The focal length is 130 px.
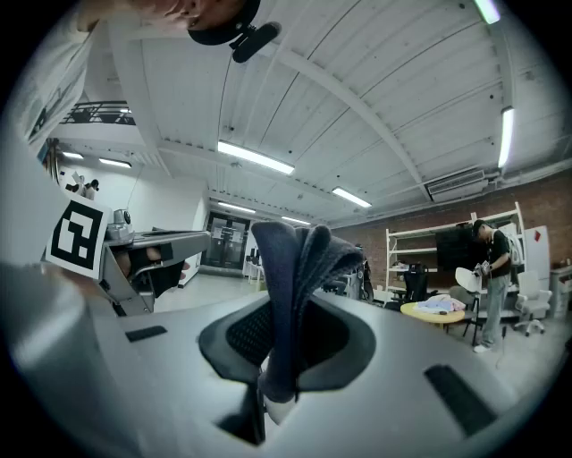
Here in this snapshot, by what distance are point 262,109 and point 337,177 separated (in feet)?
6.448

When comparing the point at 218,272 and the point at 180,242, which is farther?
the point at 218,272

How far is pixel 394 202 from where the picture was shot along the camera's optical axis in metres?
3.304

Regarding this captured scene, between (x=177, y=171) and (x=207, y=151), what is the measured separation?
1.573m

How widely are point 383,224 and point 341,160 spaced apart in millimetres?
2715

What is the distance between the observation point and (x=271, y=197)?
4.149 meters

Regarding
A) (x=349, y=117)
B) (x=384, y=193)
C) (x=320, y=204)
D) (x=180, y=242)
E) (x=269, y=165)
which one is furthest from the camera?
(x=320, y=204)

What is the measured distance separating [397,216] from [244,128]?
4.324 m

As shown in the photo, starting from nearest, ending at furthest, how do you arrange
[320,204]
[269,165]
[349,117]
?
[349,117] < [269,165] < [320,204]

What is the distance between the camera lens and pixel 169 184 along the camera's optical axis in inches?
110.29

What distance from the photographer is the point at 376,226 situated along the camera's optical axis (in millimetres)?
3927

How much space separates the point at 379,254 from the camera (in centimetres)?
369.1

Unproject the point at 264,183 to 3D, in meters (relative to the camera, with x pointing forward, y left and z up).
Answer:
(3.403, 0.655, 1.101)

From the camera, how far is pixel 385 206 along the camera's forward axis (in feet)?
11.893

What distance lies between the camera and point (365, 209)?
4.163 metres

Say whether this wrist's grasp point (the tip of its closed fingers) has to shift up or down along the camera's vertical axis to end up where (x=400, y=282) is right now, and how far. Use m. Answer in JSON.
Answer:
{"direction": "down", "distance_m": 1.210}

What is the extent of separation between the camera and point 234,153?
5.743 feet

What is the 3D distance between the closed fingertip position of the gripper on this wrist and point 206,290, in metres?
3.947

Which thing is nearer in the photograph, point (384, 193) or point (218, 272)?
point (384, 193)

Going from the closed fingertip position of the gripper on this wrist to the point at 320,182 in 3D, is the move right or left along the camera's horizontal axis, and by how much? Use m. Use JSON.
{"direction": "right", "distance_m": 0.712}

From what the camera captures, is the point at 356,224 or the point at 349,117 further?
the point at 356,224

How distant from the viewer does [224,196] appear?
4.192 m

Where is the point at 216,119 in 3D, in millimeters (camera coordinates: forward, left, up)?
(1553, 1085, 1577)

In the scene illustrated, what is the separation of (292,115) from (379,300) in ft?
15.774

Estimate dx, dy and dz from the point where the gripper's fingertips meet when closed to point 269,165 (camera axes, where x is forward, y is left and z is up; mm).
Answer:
(1868, 313, 996)

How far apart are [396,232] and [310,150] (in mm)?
3299

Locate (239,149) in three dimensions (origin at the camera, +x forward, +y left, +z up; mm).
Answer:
(1682, 699, 1063)
